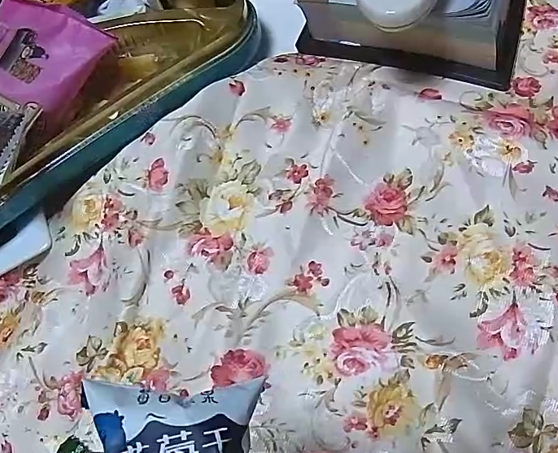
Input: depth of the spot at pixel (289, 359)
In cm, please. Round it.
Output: 27 cm or so.
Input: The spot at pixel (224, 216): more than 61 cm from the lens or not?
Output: No
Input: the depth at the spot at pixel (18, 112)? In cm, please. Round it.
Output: 31 cm or so.
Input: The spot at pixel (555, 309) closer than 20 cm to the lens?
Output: No
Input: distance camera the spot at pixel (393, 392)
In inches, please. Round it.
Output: Around 10 in.
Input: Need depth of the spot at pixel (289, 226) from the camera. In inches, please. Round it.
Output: Its depth is about 12 in.
